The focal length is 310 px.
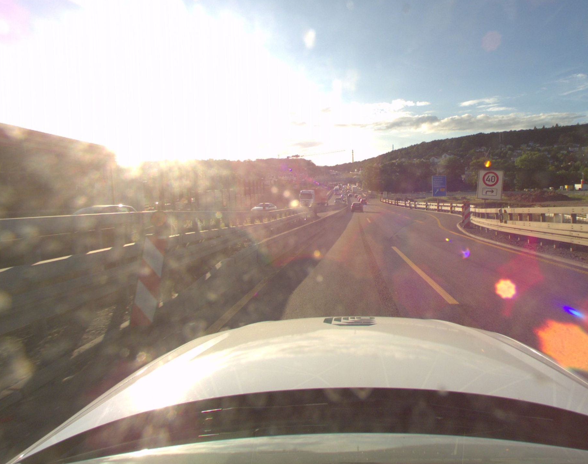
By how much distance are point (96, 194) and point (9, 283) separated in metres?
28.3

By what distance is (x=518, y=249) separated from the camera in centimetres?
886

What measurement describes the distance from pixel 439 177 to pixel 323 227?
31927 mm

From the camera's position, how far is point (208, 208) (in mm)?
47612

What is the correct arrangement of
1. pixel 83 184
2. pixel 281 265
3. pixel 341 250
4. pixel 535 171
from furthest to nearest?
1. pixel 83 184
2. pixel 535 171
3. pixel 341 250
4. pixel 281 265

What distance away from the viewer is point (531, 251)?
8202 millimetres

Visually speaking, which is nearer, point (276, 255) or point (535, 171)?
point (276, 255)

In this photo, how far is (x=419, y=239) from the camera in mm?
12342

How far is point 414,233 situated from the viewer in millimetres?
14515

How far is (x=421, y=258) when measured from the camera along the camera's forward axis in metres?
8.17

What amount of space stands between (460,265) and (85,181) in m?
29.6

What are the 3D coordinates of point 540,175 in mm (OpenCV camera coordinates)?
(12485, -2730, 13756)

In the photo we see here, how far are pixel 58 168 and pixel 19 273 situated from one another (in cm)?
2850

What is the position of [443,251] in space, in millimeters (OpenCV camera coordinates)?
(4694, 620, 9206)

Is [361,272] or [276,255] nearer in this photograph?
[361,272]

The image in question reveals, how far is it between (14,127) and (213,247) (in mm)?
20454

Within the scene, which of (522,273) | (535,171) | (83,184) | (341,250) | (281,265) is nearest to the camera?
(522,273)

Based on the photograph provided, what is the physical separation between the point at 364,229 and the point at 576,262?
11401mm

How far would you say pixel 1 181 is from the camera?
23.0m

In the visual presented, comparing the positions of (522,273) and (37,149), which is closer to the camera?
(522,273)

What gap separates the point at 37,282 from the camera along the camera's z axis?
12.2 feet

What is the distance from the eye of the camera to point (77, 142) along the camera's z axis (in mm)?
25311

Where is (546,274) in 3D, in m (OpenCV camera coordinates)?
(5.27, 0.91, 5.86)
